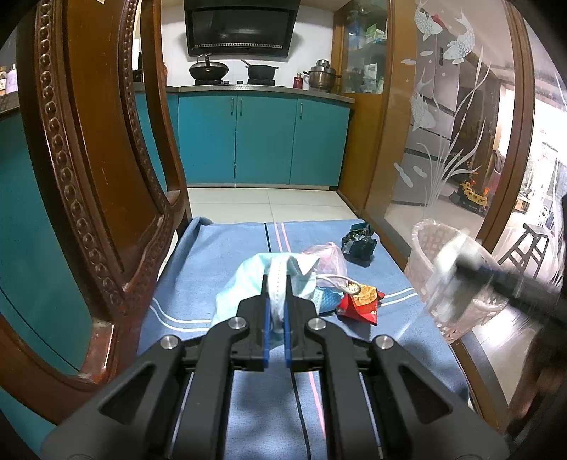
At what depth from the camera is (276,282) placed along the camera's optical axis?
0.328ft

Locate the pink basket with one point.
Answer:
[425,247]

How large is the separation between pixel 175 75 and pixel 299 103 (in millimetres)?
1177

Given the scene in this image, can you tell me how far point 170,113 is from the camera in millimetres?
1127

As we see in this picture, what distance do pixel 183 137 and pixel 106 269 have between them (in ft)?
4.886

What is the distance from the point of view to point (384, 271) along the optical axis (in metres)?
0.348

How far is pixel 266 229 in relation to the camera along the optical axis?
0.441m

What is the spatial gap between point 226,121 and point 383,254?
1.361 metres

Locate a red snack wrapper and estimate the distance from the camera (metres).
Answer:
(360, 302), 0.251 metres

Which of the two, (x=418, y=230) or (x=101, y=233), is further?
(x=418, y=230)

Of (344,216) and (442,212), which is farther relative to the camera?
(344,216)

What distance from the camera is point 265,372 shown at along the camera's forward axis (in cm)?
20.1

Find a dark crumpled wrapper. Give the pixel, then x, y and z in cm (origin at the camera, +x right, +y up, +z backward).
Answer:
(358, 242), at (14.1, -2.5, -34.9)

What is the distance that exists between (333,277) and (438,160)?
827 mm

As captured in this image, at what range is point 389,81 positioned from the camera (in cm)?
91.9

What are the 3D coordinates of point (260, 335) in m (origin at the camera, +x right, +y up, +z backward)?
(-0.005, -0.041, -0.075)

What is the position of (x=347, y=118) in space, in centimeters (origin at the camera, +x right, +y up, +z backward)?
(54.8, 82.7, -142.5)

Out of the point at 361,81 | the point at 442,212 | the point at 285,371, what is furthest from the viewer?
the point at 361,81

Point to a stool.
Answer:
[524, 243]

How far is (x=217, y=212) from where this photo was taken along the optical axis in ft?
4.346

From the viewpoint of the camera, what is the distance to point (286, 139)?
4.844 ft

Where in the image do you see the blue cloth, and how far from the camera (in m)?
(198, 283), 0.309 m

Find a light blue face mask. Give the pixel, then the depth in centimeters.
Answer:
(247,283), 10.8 centimeters
